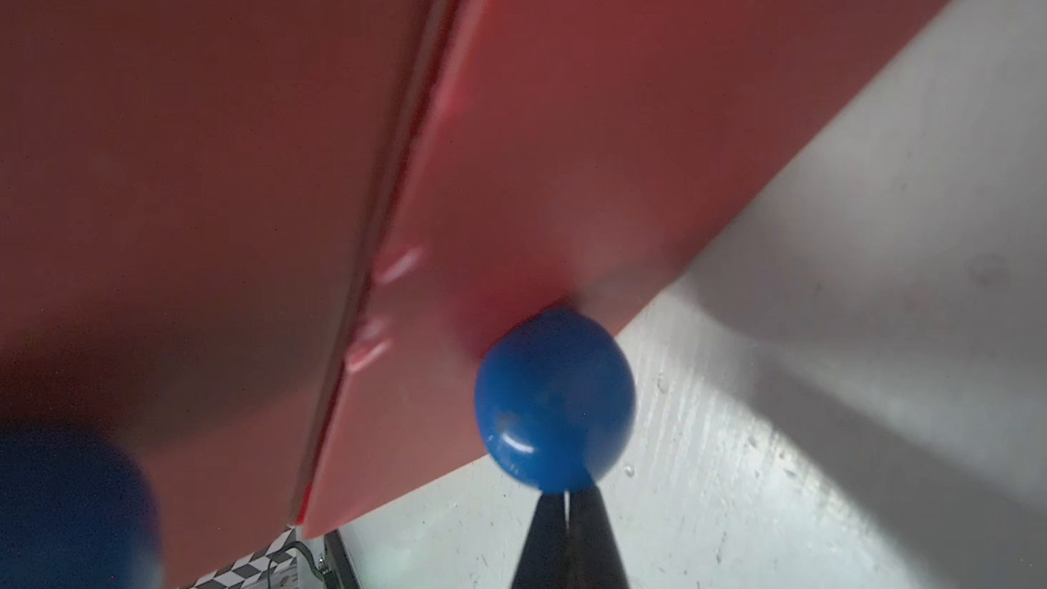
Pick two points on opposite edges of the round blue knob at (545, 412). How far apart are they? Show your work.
True span ≈ 2.9 cm
Edge pixels: (495, 460), (617, 345)
Span in pixels = √((617 − 495)² + (460 − 345)²) = 168 px
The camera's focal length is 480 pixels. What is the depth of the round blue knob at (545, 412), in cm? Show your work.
Depth = focal length × true span ÷ span in pixels = 480 × 2.9 ÷ 168 = 8.3 cm
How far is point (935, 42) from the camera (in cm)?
6.7
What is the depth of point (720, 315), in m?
0.105
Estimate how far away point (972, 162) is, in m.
0.066
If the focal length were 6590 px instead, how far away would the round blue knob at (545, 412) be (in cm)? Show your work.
Depth = focal length × true span ÷ span in pixels = 6590 × 2.9 ÷ 168 = 113.8 cm
